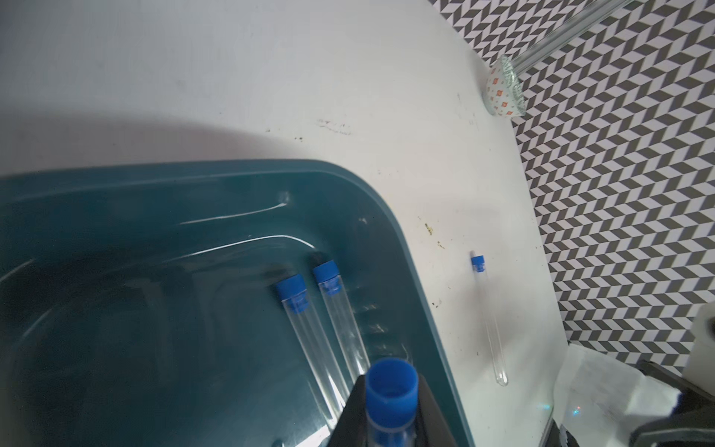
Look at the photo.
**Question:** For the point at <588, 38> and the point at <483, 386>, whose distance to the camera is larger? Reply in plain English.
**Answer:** The point at <588, 38>, by depth.

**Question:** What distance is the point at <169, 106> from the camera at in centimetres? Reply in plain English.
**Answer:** I'd estimate 13.8 centimeters.

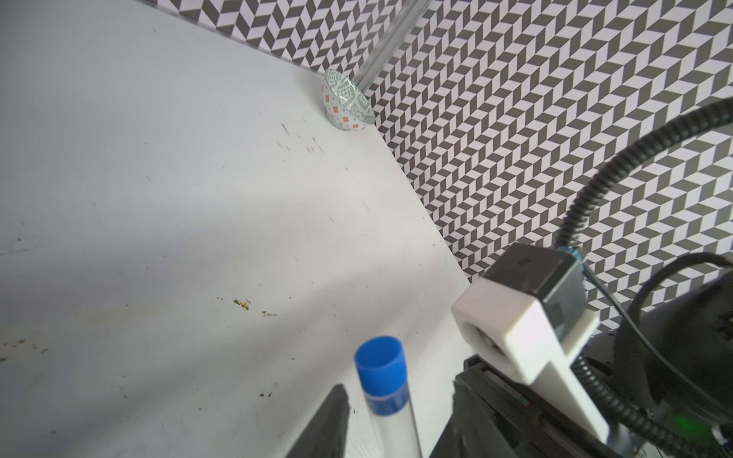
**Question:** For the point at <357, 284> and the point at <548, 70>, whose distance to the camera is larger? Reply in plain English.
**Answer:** The point at <548, 70>, by depth.

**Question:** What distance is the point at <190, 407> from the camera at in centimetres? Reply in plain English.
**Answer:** I'd estimate 18.7 centimeters.

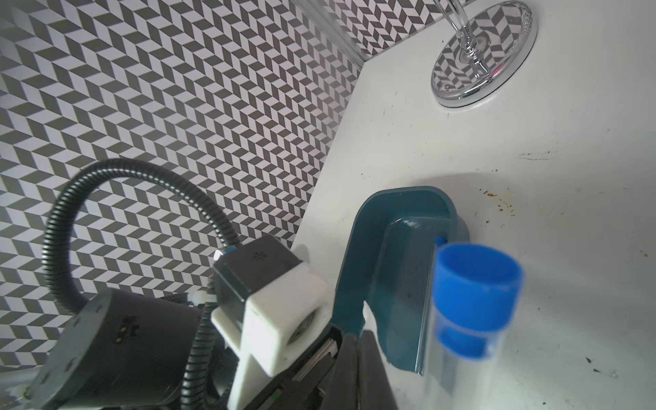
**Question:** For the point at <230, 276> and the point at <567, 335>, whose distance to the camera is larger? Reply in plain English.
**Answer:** The point at <567, 335>, by depth.

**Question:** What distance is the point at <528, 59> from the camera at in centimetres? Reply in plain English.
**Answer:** I'd estimate 30.2 centimeters.

